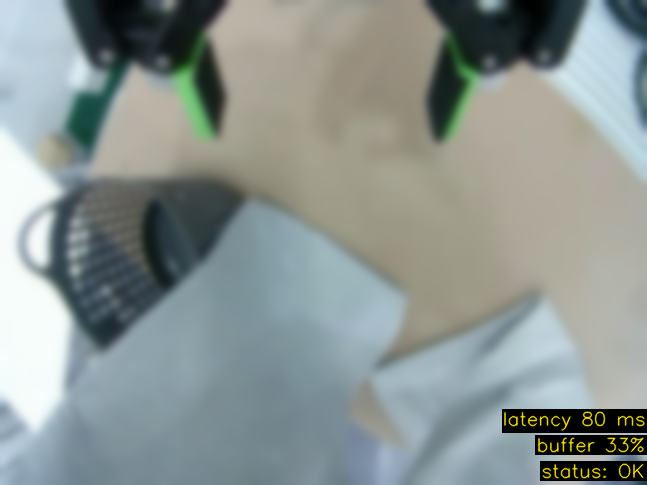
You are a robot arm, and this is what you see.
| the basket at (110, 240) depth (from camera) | 45.7cm |
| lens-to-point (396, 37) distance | 40.0cm |
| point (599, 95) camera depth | 46.2cm |
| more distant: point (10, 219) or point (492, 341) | point (10, 219) |
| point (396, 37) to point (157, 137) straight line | 37.1cm |
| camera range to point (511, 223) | 42.6cm |
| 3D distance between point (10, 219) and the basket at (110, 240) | 52.0cm |
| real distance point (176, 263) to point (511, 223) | 48.7cm |
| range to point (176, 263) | 53.8cm |
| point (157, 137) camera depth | 50.5cm |
